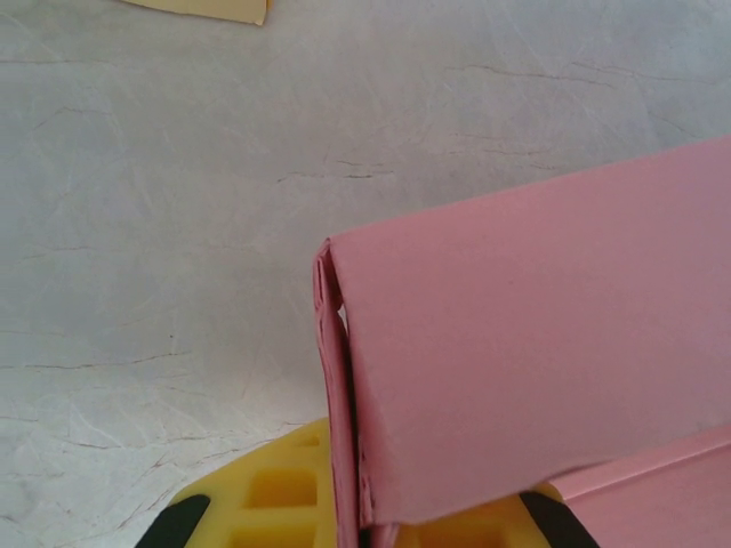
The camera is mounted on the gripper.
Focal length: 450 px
[request] What's the camera depth reading for the spot at (226, 378)?
[reply] about 0.139 metres
[request] Can you tell how far the spot at (645, 39) is from the camera?
[reply] about 0.187 metres
[request] Compute the depth of the spot at (83, 462) in camera coordinates.
[reply] about 0.128 metres
[request] If you measured straight from the spot at (226, 378) to the spot at (607, 70) with a ruler, what would you get?
[reply] about 0.188 metres
